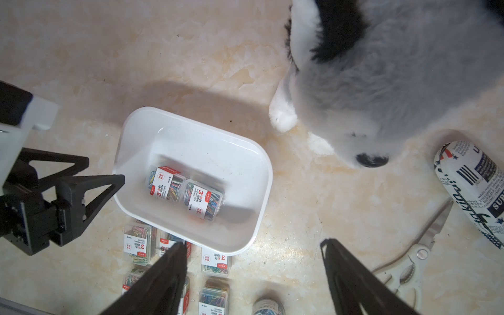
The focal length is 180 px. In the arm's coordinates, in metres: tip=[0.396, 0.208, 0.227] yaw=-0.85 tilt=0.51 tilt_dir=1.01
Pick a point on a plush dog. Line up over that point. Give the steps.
Plush dog: at (389, 61)
Going straight down, the gripper lands at: (274, 189)
Offset right in the image ≈ 0.064 m
Offset up in the image ≈ 0.091 m
Image right, in the arm's axes = (cos(yaw), sin(yaw)) = (cos(-0.85), sin(-0.85)) = (0.660, -0.751)
Image up, in the arm's axes = (-sin(yaw), cos(yaw)) = (0.751, 0.660)
Move = offset right * image right + offset up * image up = 0.064 * (0.660, -0.751) + 0.091 * (0.751, 0.660) = (0.111, 0.012) m
Goal = tip + move = (0.396, 0.208) + (0.111, 0.012) = (0.507, 0.220) m
Length of the move = sqrt(0.111^2 + 0.012^2) = 0.112 m
Lined up before moving (within 0.02 m)? 0.112 >= 0.02, so no
